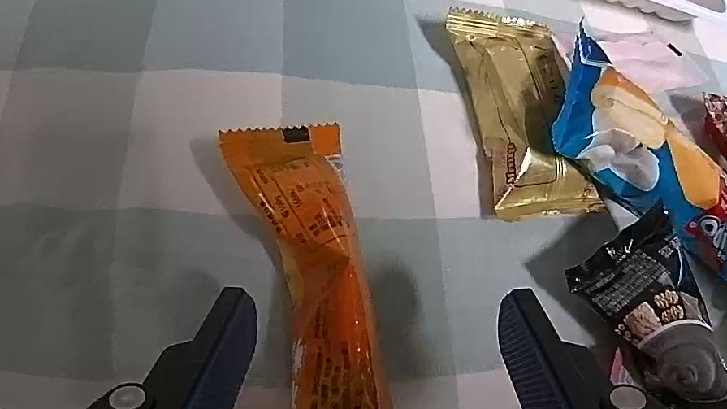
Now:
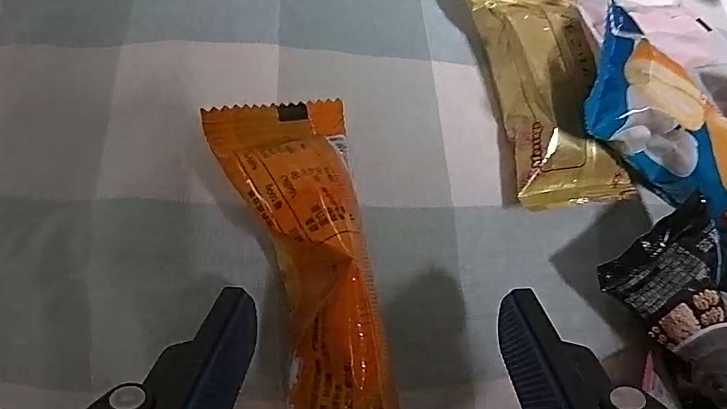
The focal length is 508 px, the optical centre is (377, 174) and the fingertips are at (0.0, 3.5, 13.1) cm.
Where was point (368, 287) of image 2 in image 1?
[363, 283]
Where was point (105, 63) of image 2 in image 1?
[124, 87]
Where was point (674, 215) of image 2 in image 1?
[637, 224]
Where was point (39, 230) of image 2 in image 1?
[66, 236]
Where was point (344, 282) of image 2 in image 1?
[342, 279]
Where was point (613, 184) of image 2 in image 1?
[582, 197]
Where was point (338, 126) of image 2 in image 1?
[335, 147]
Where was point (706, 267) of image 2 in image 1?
[667, 271]
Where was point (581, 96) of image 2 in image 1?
[550, 119]
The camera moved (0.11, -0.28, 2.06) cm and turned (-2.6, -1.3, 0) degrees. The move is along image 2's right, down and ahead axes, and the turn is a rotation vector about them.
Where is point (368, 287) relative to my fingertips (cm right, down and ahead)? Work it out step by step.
Same point in image 1: (363, 283)
Lens distortion: small
With the camera's turn undone = (363, 283) rotated by (2.6, 1.3, 0) degrees = (375, 259)
Parallax in y = 259 - 287 = -28 px
Pixels from centre = 259 - 174 = 85 px
Depth = (focal length * move down - pixels from centre * move ahead) / parallax = (508 * (-0.28) - 85 * 2.06) / (-28) = (-142.24 - 175.1) / (-28) = -317.34 / (-28) = 11.3 cm
Right of the camera = (x - centre x) * depth / focal length = (368 - 377) * 11.3 / 508 = -0.2 cm
Down from the camera = (y - centre y) * depth / focal length = (287 - 174) * 11.3 / 508 = 2.5 cm
From the fingertips = (right, down, depth) - fingertips = (-0.2, 2.5, 11.3) - (0.0, 3.5, 13.1) = (-0.2, -1.0, -1.8) cm
If I closed now, would that point be between the fingertips? maybe
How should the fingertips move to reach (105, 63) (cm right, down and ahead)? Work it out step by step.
Same point in image 1: (124, 87)
Lens distortion: too large to triangulate
Depth by eye: about 14.5 cm
Right of the camera: about -8.9 cm
Down from the camera: about -3.6 cm
From the fingertips = (right, down, depth) - fingertips = (-8.9, -3.6, 14.5) - (0.0, 3.5, 13.1) = (-8.9, -7.1, 1.4) cm
If I closed now, would that point be between the fingertips? no
